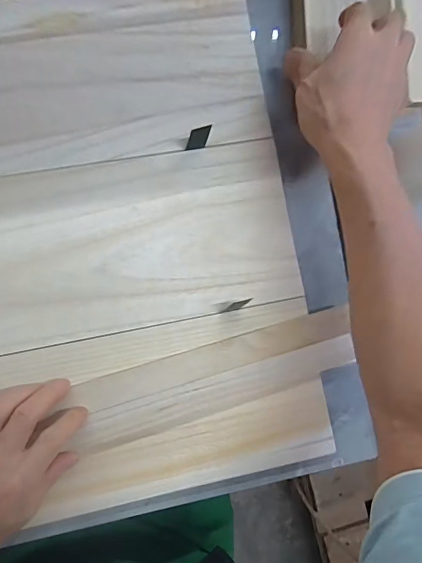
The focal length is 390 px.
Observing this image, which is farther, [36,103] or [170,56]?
[170,56]

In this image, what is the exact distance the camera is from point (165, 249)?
372 mm

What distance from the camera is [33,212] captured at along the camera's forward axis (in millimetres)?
337

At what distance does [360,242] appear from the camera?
0.326 meters

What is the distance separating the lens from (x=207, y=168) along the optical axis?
0.398m

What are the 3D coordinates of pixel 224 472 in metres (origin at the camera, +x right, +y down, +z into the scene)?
(0.013, 0.179, 0.341)

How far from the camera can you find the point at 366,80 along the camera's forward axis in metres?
0.354

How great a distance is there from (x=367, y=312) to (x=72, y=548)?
36.6 centimetres

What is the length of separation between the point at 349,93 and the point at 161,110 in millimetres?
156

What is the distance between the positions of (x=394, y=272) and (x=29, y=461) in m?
0.291

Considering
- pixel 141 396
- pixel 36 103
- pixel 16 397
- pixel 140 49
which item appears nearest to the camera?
pixel 16 397

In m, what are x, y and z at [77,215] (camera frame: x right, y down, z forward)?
(-0.121, -0.055, 0.350)

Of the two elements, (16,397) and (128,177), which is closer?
(16,397)

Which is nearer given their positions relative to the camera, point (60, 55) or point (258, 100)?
point (60, 55)

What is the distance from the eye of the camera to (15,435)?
25.5 cm

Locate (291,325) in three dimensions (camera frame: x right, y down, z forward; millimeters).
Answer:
(72, 47, 387)

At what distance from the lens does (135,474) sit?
32.1 centimetres

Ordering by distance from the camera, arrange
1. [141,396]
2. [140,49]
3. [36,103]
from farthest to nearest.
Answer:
1. [140,49]
2. [36,103]
3. [141,396]

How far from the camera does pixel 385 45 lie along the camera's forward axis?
0.366 meters

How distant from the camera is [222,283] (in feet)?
1.253

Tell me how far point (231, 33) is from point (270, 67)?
0.048 m

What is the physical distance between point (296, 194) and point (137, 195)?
160mm

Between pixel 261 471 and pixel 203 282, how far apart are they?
0.615 feet
